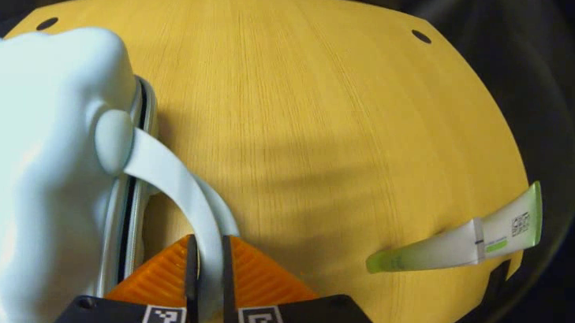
I'm checking: pixel (360, 241) further than 310 millimeters from the camera? (Y/N)
N
Need depth of pixel (364, 147) from the camera. Give it in millimeters. No need to be exact.
251
Which lies at the greater depth: pixel (337, 168) or pixel (278, 30)?
pixel (278, 30)
Depth-wise, how much farther is pixel (410, 67) than pixel (171, 208) in millimeters? No need to be exact.
164
How far into the scene is pixel (420, 198), counting from the camera in millimeters? No need to be exact.
242
Judging from the image, how far is pixel (420, 198) from pixel (364, 147) in millimeters? No need to be exact.
89
